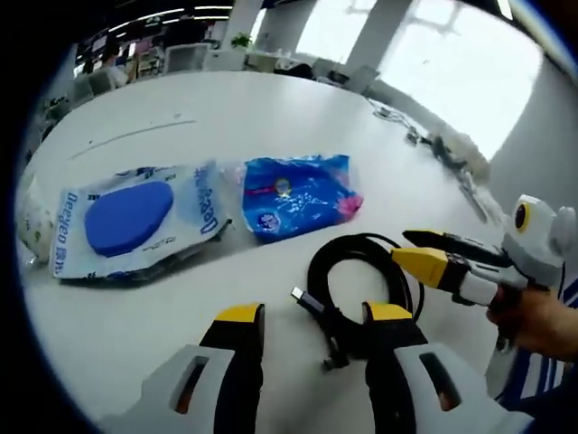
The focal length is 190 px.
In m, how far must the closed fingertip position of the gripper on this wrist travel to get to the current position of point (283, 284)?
0.024

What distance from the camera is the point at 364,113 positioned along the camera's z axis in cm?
60.5

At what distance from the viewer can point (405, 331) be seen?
0.232 feet

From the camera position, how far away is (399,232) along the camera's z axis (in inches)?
8.89

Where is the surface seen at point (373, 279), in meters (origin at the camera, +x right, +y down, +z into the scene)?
(0.062, 0.054, 0.169)

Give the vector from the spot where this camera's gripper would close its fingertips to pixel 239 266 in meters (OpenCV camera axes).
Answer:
(-0.050, -0.017, 0.014)

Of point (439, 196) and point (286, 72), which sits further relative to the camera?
point (286, 72)

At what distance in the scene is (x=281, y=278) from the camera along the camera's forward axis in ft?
0.472

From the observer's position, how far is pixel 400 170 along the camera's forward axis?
1.174 ft

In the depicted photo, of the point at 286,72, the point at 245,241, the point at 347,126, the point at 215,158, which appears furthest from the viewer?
the point at 286,72

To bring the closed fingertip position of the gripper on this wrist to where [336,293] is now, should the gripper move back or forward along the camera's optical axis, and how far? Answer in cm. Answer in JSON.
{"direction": "forward", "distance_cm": 2.5}

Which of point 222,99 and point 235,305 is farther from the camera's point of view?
point 222,99

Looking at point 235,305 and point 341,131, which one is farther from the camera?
point 341,131

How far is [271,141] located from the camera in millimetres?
265

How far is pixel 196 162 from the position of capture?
191mm

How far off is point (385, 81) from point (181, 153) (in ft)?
8.473

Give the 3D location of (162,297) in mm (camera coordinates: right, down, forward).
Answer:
(-105, 53, 100)

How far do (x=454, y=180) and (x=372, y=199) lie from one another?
21.20 inches

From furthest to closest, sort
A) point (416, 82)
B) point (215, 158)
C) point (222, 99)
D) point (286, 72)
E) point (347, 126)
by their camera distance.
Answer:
point (286, 72) > point (416, 82) > point (347, 126) > point (222, 99) > point (215, 158)

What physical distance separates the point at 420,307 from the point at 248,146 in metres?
0.287

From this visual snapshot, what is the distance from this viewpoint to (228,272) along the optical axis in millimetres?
132

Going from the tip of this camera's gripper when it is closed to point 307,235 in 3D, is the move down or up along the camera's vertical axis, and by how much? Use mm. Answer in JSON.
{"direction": "up", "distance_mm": 39}

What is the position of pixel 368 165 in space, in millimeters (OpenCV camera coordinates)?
(106, -100, 315)

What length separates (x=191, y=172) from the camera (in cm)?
16.4

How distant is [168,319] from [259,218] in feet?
0.366

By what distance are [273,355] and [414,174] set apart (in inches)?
16.90

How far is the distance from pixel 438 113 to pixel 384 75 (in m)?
0.889
